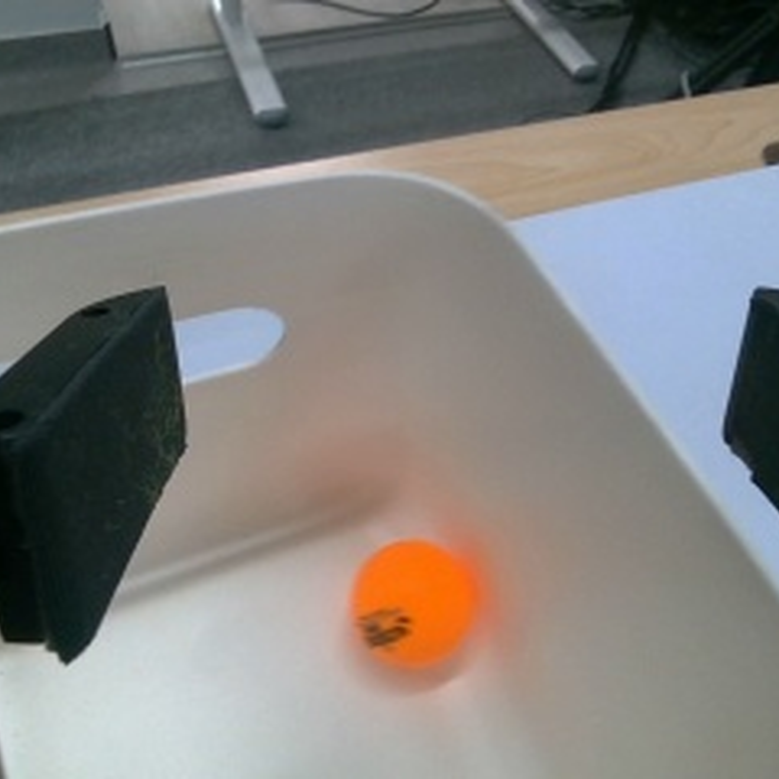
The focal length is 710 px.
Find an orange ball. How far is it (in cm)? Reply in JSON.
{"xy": [417, 598], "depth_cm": 22.6}
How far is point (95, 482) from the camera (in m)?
0.078
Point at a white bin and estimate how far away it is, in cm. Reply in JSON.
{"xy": [634, 488], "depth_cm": 14.1}
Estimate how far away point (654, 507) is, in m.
0.137
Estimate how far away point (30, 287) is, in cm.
15.5
